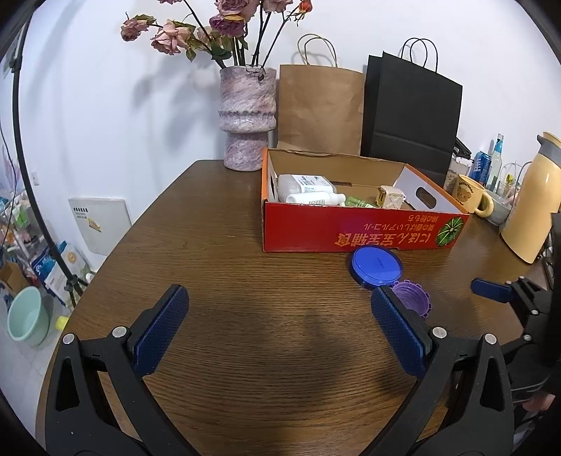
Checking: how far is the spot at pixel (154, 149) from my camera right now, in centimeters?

Approximately 55 cm.

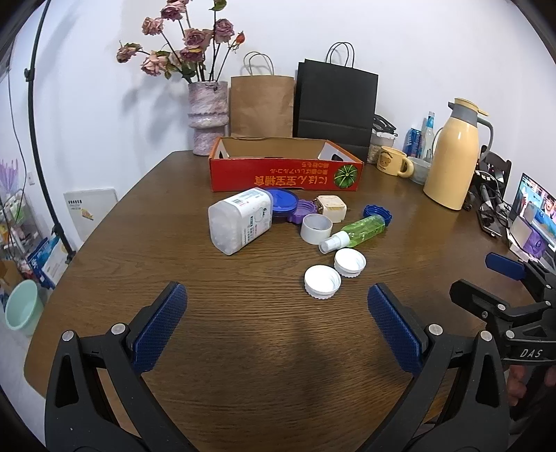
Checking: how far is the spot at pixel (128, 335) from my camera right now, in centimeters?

Approximately 6 cm.

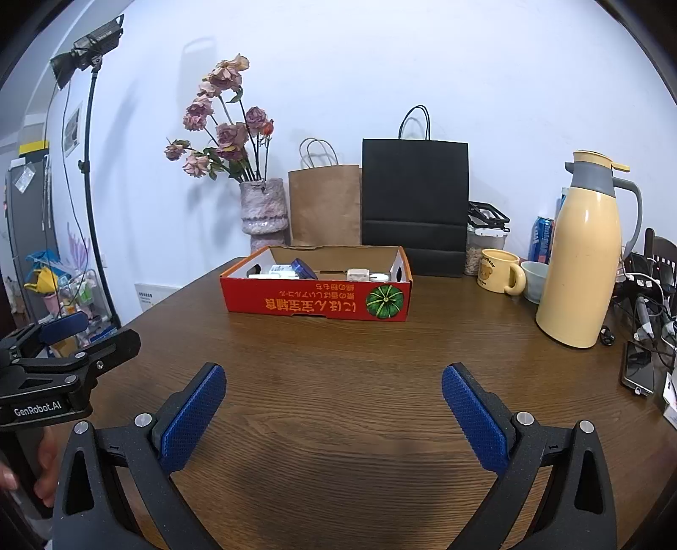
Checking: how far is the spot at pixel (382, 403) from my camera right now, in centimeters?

Approximately 25 cm.

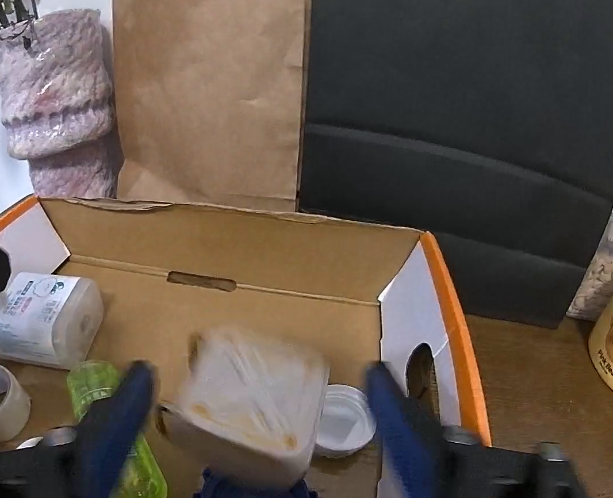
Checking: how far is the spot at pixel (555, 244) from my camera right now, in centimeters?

Approximately 23 cm.

